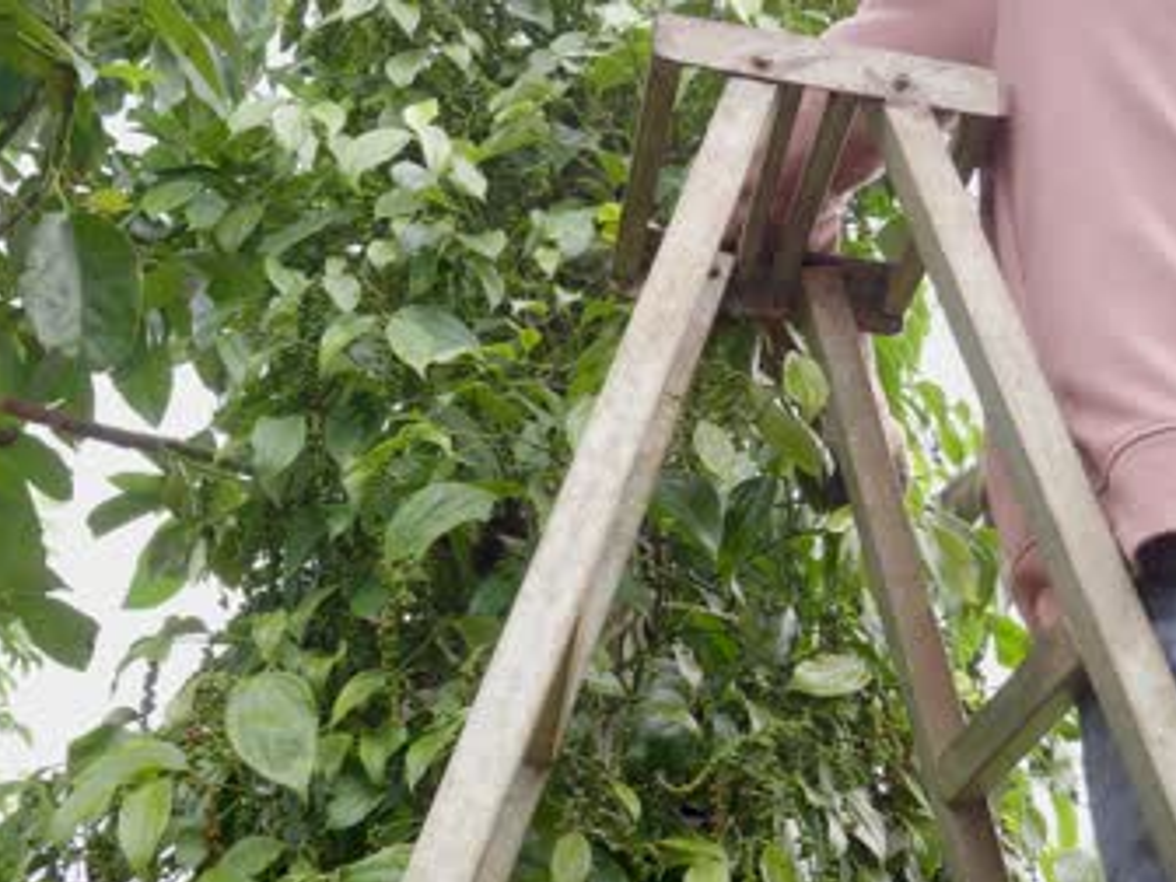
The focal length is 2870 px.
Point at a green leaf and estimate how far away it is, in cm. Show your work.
Location: (82, 288)
Endpoints: (61, 215), (106, 365)
Apparent span = sqrt((106 - 61)^2 + (365 - 215)^2) = 157 px
Physical span ≈ 15.0 cm
Distance from the camera = focal length * physical span / apparent span = 2870 * 15.0 / 157 = 274.2 cm
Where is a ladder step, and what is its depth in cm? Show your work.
Location: (1009, 722)
Endpoints: (946, 799), (1072, 652)
Apparent span = sqrt((1072 - 946)^2 + (799 - 652)^2) = 194 px
Physical span ≈ 16.0 cm
Distance from the camera = focal length * physical span / apparent span = 2870 * 16.0 / 194 = 236.7 cm
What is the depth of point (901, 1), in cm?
249.2
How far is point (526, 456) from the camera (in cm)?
286.2
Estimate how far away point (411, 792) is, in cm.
272.5
